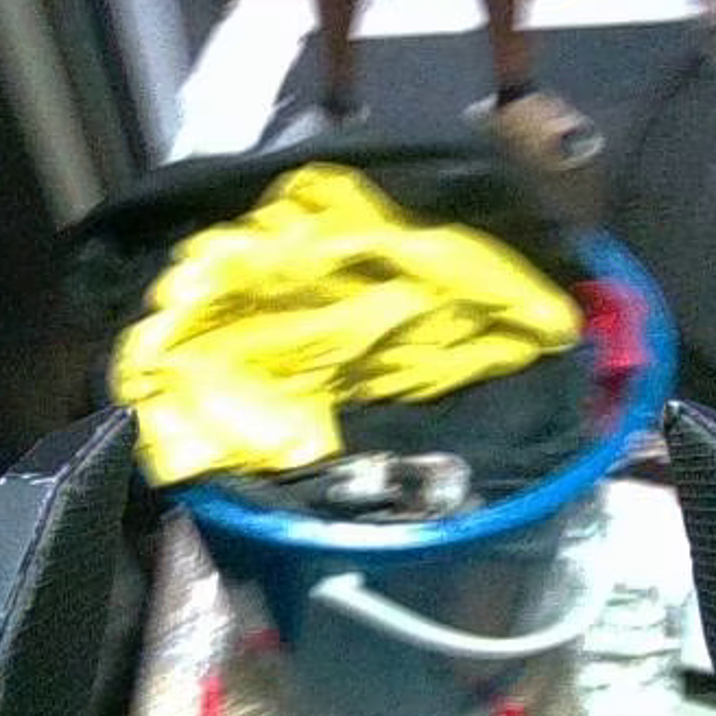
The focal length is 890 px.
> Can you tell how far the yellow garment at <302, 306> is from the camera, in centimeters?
Approx. 45.8 centimeters.
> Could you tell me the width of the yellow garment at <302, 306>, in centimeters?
Approx. 12.2 centimeters.
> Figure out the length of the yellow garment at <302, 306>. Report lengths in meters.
Approx. 0.207 meters.
